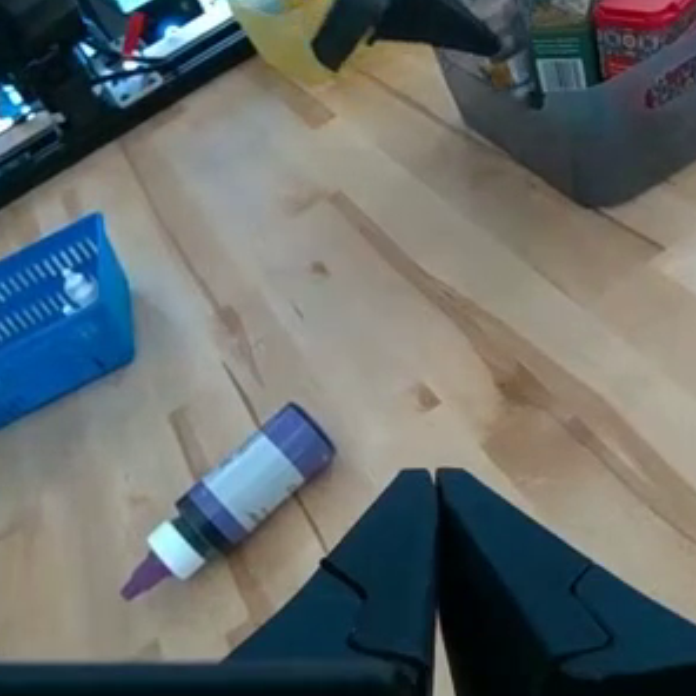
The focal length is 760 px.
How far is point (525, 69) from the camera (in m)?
0.461
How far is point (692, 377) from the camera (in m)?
0.345
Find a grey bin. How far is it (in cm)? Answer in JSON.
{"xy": [605, 144], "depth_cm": 40.0}
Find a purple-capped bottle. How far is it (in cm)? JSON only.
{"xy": [288, 452], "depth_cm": 36.1}
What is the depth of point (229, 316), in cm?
49.7
